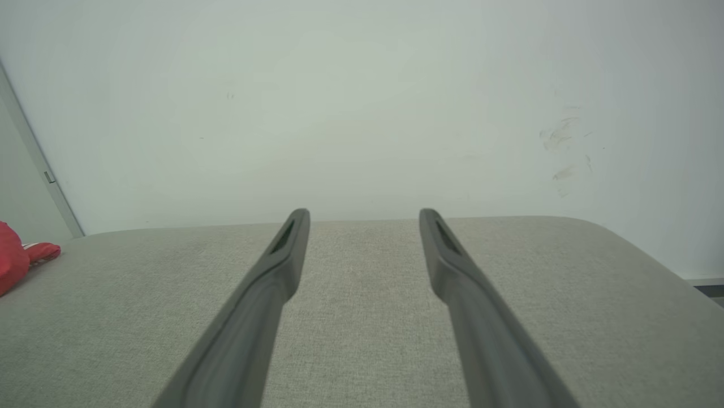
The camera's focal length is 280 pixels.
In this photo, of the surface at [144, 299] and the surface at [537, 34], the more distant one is the surface at [537, 34].
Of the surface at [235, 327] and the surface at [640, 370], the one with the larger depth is the surface at [640, 370].
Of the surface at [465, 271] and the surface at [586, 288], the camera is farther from the surface at [586, 288].
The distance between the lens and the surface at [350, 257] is 15 in.
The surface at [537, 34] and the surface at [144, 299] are 31 in apart.
